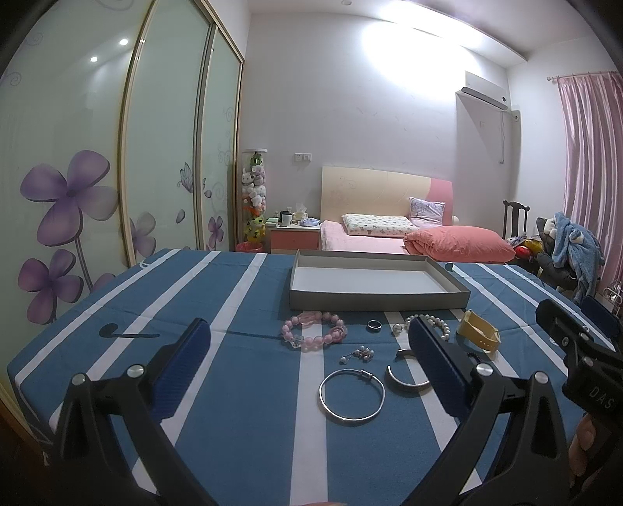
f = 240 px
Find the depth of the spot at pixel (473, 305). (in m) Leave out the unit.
0.39
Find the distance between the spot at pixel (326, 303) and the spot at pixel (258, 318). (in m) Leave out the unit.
0.11
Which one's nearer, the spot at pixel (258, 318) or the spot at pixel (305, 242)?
spot at pixel (258, 318)
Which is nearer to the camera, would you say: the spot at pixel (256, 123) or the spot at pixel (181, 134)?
spot at pixel (181, 134)
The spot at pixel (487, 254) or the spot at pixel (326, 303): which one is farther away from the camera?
spot at pixel (487, 254)
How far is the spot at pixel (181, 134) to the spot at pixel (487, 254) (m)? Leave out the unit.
2.09
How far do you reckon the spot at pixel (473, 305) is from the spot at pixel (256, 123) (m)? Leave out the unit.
2.47
